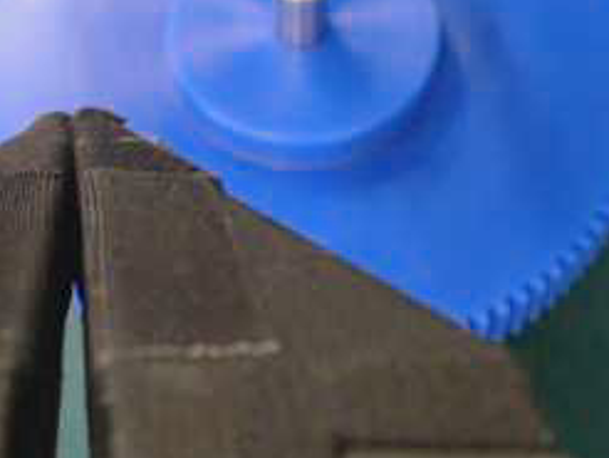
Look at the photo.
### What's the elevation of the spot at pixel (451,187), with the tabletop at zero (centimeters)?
5.3

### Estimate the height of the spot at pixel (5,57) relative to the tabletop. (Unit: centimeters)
5.4

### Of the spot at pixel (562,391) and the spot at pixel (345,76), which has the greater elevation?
spot at pixel (345,76)

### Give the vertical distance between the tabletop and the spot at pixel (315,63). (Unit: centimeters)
6.3

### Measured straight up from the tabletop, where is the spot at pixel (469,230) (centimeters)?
5.3

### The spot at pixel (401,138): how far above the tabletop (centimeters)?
5.3

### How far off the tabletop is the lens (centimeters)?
35.6

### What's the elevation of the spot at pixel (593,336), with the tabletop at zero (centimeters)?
0.0

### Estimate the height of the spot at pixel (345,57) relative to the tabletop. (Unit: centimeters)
6.3

